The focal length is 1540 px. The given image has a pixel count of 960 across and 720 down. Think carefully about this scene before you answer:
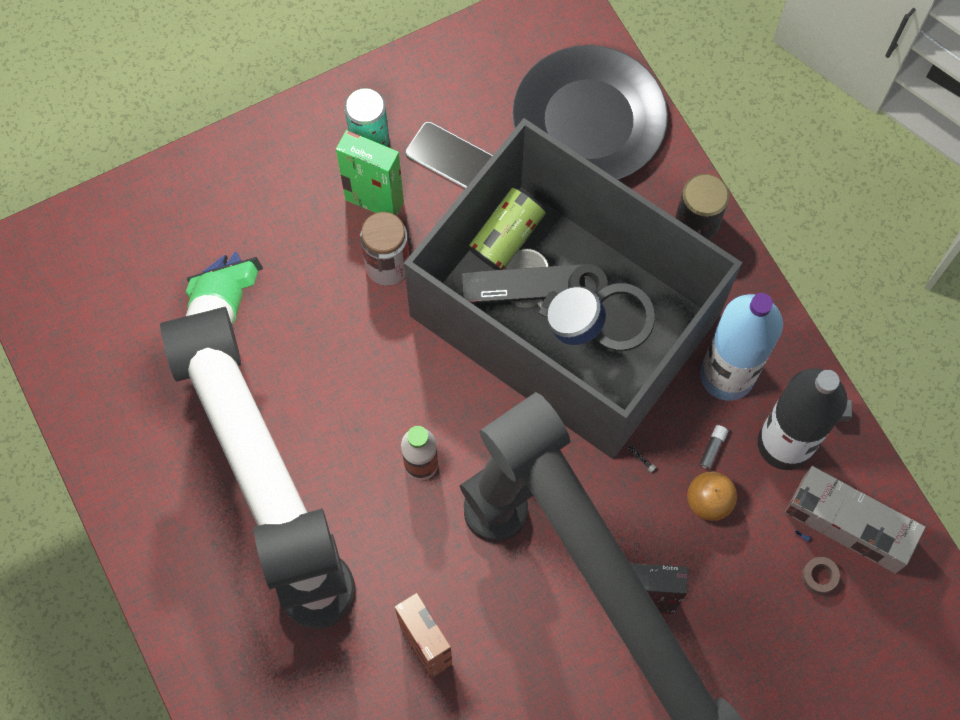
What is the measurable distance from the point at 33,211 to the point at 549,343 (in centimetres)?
87.9

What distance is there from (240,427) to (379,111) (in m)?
0.64

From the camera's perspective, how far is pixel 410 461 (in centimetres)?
229.7

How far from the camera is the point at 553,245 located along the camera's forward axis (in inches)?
99.14

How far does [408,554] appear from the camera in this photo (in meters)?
2.35

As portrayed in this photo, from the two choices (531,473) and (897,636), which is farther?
(897,636)

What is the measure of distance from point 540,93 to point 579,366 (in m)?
0.49

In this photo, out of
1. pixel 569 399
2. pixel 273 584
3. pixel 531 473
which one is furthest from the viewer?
pixel 569 399

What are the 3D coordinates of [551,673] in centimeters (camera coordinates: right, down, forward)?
(10.7, 46.7, 229.3)

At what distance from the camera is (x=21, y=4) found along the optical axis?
3.71 metres

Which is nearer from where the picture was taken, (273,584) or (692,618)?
(273,584)

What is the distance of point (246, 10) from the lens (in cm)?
371.0

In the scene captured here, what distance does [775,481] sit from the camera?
239.1 cm

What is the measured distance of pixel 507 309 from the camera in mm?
2481

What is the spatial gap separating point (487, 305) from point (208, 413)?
0.55 meters

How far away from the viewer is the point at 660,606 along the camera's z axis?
2.27 meters

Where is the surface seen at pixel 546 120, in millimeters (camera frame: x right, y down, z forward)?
(112, -403, 2592)
